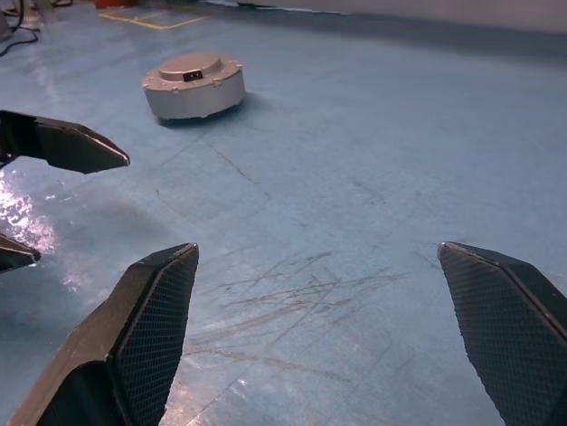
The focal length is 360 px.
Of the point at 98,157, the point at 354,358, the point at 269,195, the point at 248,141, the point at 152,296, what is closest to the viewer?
the point at 152,296

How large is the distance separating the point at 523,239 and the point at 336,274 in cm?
10.2

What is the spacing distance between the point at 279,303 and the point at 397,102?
0.797 ft

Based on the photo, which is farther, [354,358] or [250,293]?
[250,293]

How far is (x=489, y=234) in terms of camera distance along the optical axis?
19.3 centimetres

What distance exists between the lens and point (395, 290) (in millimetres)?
169

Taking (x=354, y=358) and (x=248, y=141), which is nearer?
(x=354, y=358)

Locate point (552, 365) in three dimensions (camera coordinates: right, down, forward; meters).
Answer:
(0.048, 0.027, 0.063)

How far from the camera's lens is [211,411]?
0.132 meters

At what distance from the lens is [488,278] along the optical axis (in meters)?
0.081

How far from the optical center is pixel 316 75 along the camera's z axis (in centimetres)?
40.4

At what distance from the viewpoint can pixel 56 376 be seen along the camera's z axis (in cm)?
5.6

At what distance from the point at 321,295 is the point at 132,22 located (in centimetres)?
82.6

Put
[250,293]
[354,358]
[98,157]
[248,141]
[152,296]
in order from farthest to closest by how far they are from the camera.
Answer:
[248,141], [98,157], [250,293], [354,358], [152,296]

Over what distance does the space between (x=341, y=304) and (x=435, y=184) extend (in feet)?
0.379

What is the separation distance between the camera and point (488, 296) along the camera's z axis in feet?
0.267

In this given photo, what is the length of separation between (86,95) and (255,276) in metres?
0.368

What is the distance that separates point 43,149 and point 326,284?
178 millimetres

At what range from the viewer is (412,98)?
33.5 centimetres

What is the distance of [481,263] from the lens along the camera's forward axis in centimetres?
8.4

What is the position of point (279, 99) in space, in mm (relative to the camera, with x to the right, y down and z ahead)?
(-4, -115, 360)

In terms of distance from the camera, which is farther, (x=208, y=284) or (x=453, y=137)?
(x=453, y=137)

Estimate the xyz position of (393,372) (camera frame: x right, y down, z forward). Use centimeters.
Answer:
(4.3, 6.2, 13.9)
